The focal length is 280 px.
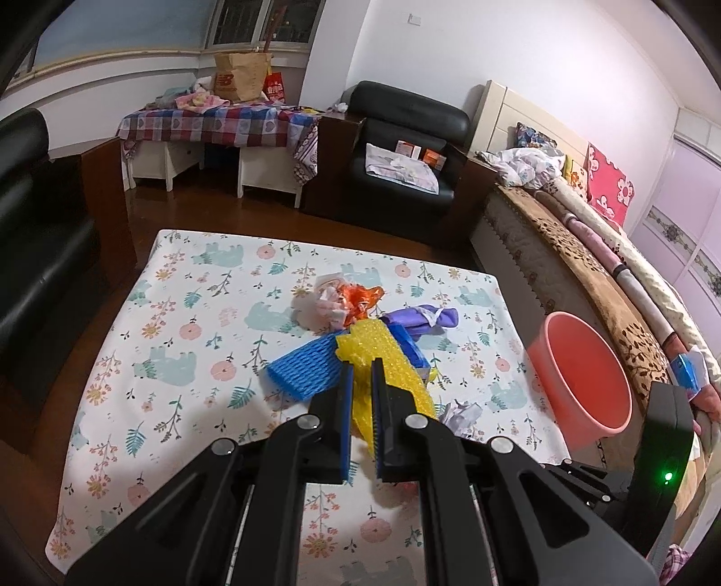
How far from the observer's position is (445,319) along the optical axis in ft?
1.00

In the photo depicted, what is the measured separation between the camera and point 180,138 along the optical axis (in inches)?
42.88

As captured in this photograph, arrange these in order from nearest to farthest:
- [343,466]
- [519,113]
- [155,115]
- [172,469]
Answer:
[343,466], [172,469], [155,115], [519,113]

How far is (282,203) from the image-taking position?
146.0 cm

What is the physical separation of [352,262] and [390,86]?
5.598 feet

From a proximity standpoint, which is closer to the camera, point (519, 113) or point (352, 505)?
point (352, 505)

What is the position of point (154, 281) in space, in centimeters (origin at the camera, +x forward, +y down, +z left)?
(25.5, -1.8, 23.8)

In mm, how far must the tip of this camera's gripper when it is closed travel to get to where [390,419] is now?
52

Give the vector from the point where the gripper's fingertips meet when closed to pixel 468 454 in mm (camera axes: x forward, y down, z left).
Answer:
(-63, 11, -32)

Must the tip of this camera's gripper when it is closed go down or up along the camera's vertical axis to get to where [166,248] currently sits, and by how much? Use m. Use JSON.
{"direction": "up", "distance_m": 0.099}

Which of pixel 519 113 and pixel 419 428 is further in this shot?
pixel 519 113

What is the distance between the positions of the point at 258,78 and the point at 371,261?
1.69m

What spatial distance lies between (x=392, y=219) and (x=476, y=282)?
1035 mm

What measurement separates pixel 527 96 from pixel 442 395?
2227 millimetres

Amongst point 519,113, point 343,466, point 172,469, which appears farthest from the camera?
point 519,113

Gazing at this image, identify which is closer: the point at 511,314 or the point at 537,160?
the point at 511,314

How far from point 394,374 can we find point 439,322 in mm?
174

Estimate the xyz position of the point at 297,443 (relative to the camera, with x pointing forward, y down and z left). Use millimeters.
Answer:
(66, 39, 17)

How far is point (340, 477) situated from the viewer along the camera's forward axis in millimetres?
65

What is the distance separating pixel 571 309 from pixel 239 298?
0.87 metres

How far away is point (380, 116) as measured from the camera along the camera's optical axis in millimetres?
1437

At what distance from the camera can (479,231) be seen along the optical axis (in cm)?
135.3

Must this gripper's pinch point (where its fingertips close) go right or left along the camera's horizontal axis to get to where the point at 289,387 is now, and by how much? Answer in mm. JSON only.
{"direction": "left", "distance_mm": 56}

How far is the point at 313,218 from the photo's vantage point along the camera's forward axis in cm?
141.0

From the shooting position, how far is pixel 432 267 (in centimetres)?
39.7

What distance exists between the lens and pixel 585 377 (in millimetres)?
373

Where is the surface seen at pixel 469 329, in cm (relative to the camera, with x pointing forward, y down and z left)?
(33.6, 4.2, -13.9)
